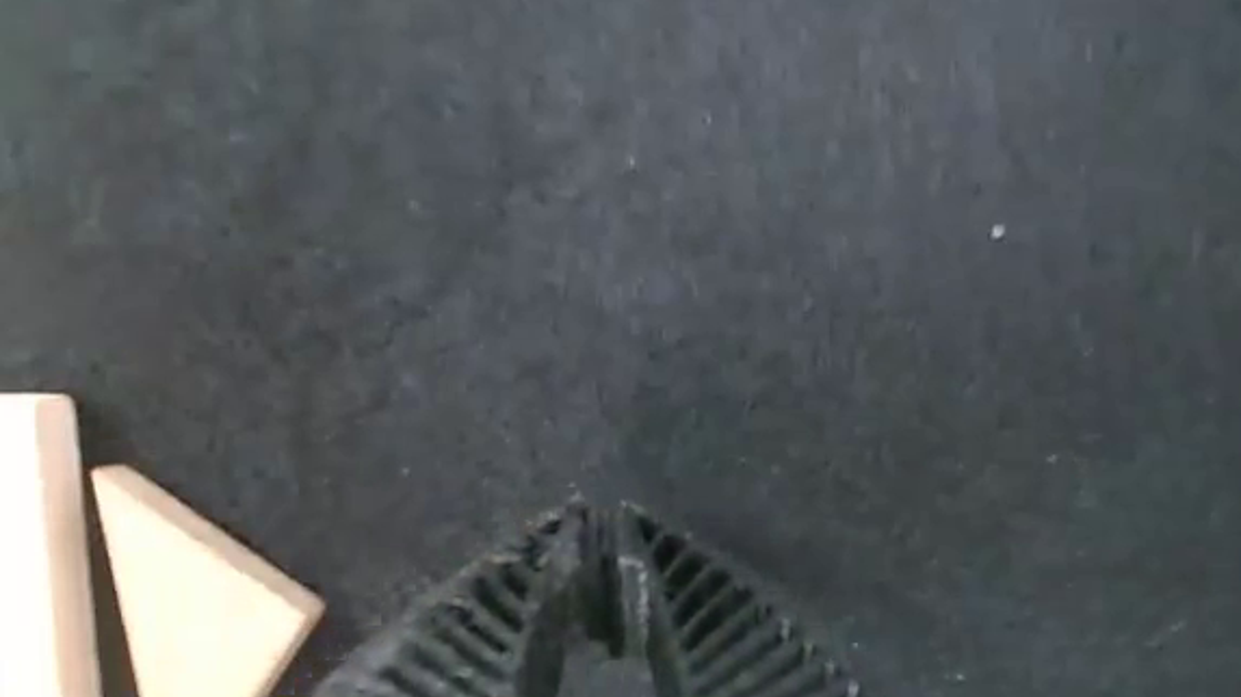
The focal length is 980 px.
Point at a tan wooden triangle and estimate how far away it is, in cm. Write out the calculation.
Location: (185, 624)
Edge pixels: (128, 643), (320, 600)
Span in the image = √((320 - 128)² + (643 - 600)²) = 197 px
Real span ≈ 2.6 cm
Depth = focal length · real span / span in the image = 980 · 2.6 / 197 = 12.9 cm
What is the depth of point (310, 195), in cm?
13.6
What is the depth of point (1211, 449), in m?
0.14
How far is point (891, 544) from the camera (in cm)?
13.7
